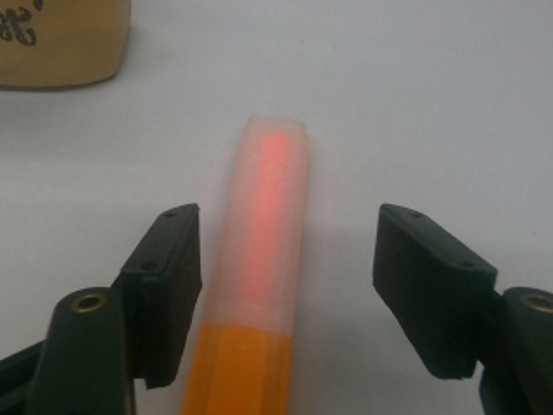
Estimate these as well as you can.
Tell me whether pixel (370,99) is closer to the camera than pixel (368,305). No.
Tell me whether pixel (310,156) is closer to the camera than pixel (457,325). No.
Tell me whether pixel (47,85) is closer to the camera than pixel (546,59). Yes.
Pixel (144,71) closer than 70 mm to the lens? No.
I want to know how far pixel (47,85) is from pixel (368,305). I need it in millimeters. 153 mm
